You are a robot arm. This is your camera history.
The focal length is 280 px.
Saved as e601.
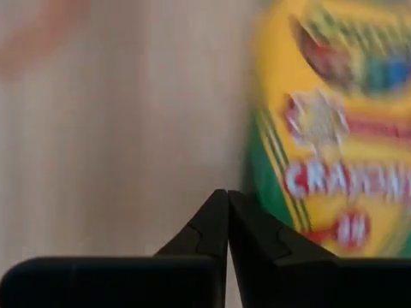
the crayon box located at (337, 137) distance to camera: 10.4 centimeters.
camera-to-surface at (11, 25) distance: 10.8 centimeters.
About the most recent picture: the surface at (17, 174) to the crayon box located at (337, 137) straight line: 12.6 centimeters.
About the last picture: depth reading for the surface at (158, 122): 11.7 centimeters.
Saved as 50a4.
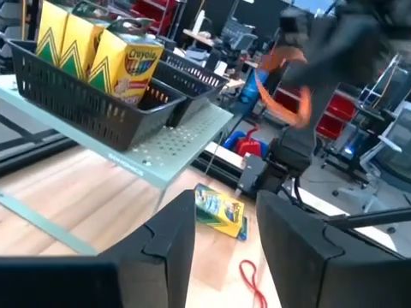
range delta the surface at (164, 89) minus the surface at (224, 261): -7.9 centimeters.
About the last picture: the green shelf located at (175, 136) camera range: 35.8 centimeters.
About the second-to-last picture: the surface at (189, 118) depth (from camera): 11.9 centimeters.
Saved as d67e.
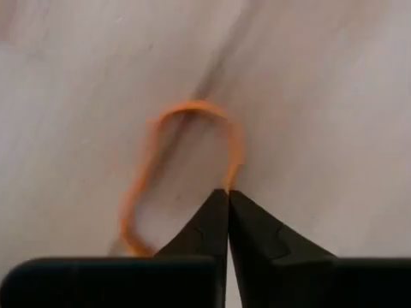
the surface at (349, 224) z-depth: 11.5 centimeters.
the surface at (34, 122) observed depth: 9.7 centimeters.
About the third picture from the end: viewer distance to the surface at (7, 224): 10.9 centimeters.
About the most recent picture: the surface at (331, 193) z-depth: 11.1 centimeters.
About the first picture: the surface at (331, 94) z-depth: 10.5 centimeters.
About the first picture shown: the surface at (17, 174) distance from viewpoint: 11.0 centimeters.
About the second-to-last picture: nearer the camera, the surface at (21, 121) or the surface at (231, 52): The surface at (21, 121).
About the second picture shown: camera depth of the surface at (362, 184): 341.0 centimeters.
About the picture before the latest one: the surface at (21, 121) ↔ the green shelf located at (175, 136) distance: 201.7 centimeters.
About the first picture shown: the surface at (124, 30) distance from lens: 11.5 centimeters.
